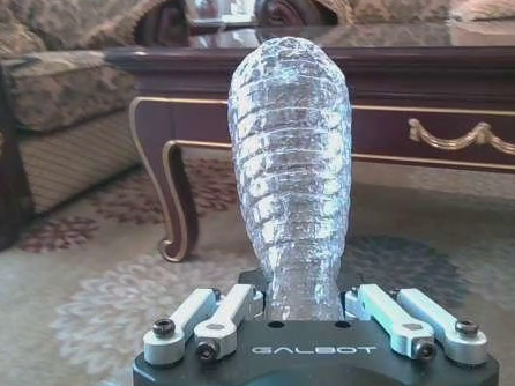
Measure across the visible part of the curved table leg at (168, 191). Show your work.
Physical size ≈ 39.7 cm
Edges: (146, 97), (184, 258)
Size in pixels = √((184 - 146)² + (258 - 97)²) = 165 px
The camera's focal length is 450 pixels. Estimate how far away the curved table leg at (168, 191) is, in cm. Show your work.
Depth = focal length · physical size / size in pixels = 450 · 39.7 / 165 = 108.3 cm
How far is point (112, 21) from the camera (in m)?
1.665
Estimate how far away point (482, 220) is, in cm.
126.3
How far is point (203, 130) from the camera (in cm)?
95.9
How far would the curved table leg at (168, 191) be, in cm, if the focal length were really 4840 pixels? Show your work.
Depth = focal length · physical size / size in pixels = 4840 · 39.7 / 165 = 1164.5 cm
